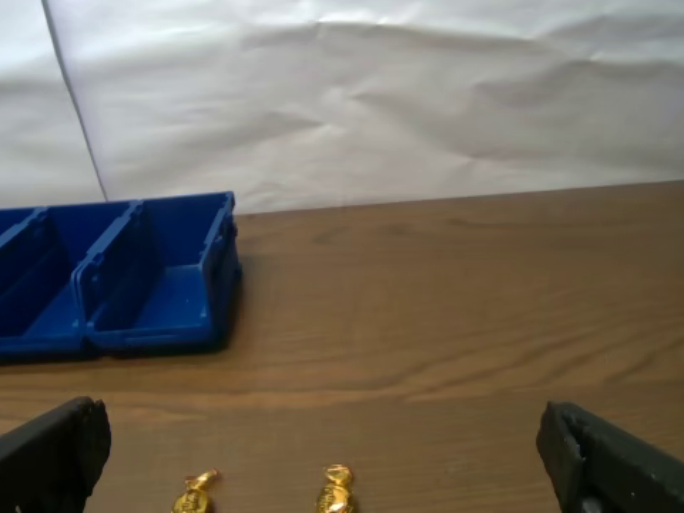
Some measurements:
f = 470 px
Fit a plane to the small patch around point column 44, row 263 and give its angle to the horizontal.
89 degrees
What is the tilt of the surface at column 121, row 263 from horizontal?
89 degrees
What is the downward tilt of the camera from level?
29 degrees
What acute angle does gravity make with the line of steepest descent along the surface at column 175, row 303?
89 degrees
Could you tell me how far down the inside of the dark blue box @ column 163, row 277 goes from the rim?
7.9 cm
